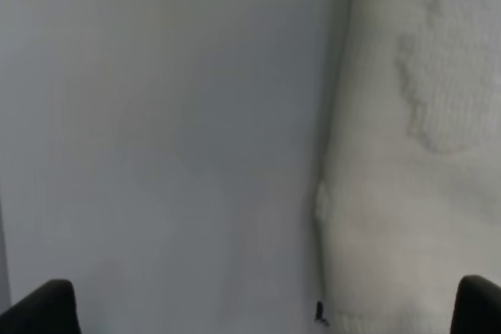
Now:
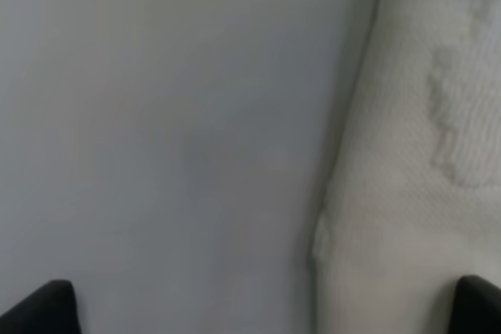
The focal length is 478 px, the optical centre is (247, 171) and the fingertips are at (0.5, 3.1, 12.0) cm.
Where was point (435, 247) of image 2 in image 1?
[419, 208]
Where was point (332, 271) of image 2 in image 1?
[334, 230]
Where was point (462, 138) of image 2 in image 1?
[430, 110]
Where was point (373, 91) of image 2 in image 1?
[354, 73]
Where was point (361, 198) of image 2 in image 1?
[352, 166]
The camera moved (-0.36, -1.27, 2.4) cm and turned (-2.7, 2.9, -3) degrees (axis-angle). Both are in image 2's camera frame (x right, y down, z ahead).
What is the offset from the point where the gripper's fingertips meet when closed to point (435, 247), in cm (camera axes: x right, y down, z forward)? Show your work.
Match in image 1: (419, 208)
Lens distortion: small
With the camera's turn undone = (419, 208) rotated by (2.7, -2.9, 3) degrees = (390, 193)
Disparity in y = 193 - 247 = -54 px
Pixels from centre = 193 - 171 = 22 px
Depth = (focal length · move down - pixels from centre · move ahead) / disparity = (478 · (-1.27) - 22 · 2.4) / (-54) = (-607.06 - 52.8) / (-54) = -659.86 / (-54) = 12.2 cm
Right of the camera = (x - centre x) · depth / focal length = (435 - 247) · 12.2 / 478 = 4.8 cm
Down from the camera = (y - centre y) · depth / focal length = (247 - 171) · 12.2 / 478 = 1.9 cm
Offset = (right, down, depth) - fingertips = (4.8, 1.9, 12.2) - (0.5, 3.1, 12.0) = (4.3, -1.2, 0.2) cm
If I closed now, would that point be between the fingertips? maybe
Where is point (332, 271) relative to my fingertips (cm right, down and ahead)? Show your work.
Match in image 1: (334, 230)
Lens distortion: small
With the camera's turn undone = (334, 230) rotated by (2.7, -2.9, 3) degrees = (306, 211)
Disparity in y = 211 - 271 = -60 px
Pixels from centre = 211 - 171 = 40 px
Depth = (focal length · move down - pixels from centre · move ahead) / disparity = (478 · (-1.27) - 40 · 2.4) / (-60) = (-607.06 - 96) / (-60) = -703.06 / (-60) = 11.7 cm
Right of the camera = (x - centre x) · depth / focal length = (332 - 247) · 11.7 / 478 = 2.1 cm
Down from the camera = (y - centre y) · depth / focal length = (271 - 171) · 11.7 / 478 = 2.4 cm
Offset = (right, down, depth) - fingertips = (2.1, 2.4, 11.7) - (0.5, 3.1, 12.0) = (1.6, -0.7, -0.3) cm
If I closed now, would that point be between the fingertips? yes
